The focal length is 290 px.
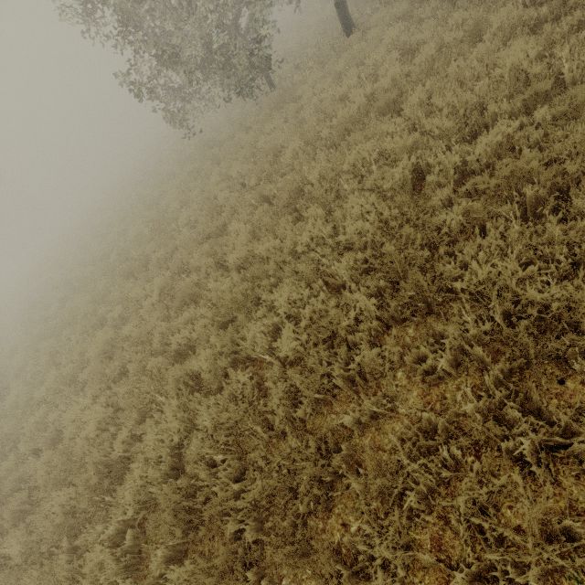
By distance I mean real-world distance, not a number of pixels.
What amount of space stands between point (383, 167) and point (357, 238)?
59.9 inches

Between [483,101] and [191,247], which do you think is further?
[191,247]

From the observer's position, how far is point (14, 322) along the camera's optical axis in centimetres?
1786

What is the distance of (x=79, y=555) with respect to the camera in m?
4.42

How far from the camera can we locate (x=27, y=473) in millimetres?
6148

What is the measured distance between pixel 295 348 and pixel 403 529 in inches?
83.4

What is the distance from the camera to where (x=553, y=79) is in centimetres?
390

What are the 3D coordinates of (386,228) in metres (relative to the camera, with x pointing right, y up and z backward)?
(1.33, 0.91, -4.15)

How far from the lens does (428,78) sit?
238 inches

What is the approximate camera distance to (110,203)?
26922 millimetres

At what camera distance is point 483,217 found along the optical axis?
3443mm

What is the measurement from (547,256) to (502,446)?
1966mm

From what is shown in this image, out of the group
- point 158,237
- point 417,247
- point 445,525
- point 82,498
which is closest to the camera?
point 445,525

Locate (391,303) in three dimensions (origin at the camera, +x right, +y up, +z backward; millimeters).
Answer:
(1151, -133, -3395)

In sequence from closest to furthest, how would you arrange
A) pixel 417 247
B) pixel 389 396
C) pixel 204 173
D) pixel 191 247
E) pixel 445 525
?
pixel 445 525 → pixel 389 396 → pixel 417 247 → pixel 191 247 → pixel 204 173

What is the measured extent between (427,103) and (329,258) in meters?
4.16

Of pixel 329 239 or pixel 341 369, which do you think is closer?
pixel 341 369

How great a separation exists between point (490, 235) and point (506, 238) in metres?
0.28

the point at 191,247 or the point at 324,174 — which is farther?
the point at 191,247

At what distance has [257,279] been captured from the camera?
5.41m

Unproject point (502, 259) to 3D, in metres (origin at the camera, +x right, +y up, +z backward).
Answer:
(2.10, 0.33, -2.93)

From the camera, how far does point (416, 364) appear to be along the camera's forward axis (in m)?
3.15
